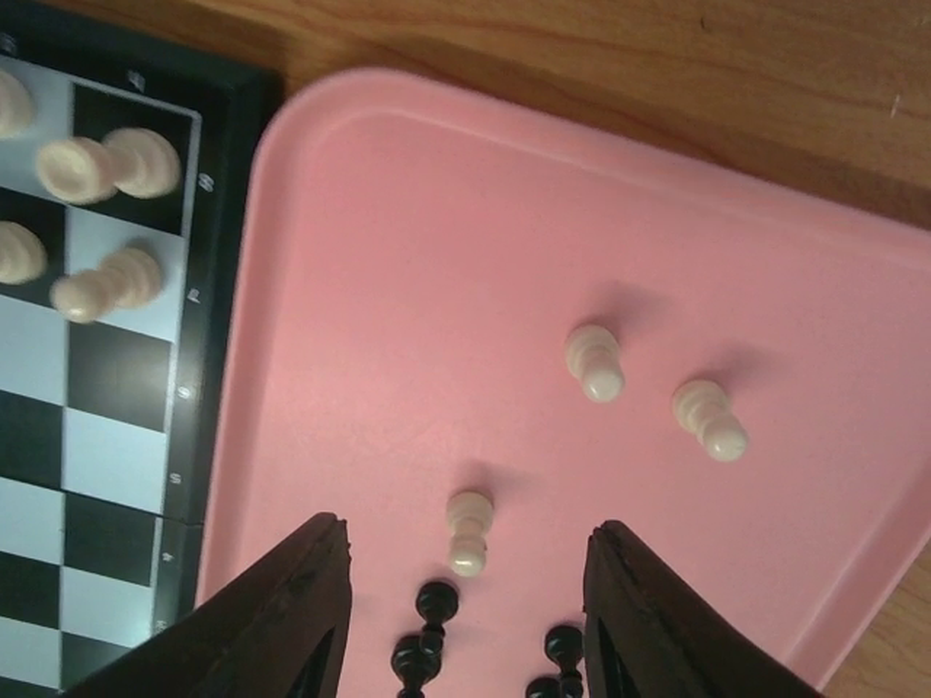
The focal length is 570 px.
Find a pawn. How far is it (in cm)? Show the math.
Position in the image: (127, 277)
Endpoints: (60, 312), (158, 264)
Span in pixels = sqrt((158 - 60)**2 + (312 - 264)**2) = 109 px
Actual span ~ 2.8 cm
Distance = focal length * actual span / span in pixels = 570 * 2.8 / 109 = 14.6 cm
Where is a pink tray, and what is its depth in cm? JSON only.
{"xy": [438, 229], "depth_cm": 16.2}
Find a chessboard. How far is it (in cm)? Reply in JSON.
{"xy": [108, 399], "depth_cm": 17.2}
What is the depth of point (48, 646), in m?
0.21
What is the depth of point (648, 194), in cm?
15.5
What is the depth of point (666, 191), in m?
0.15
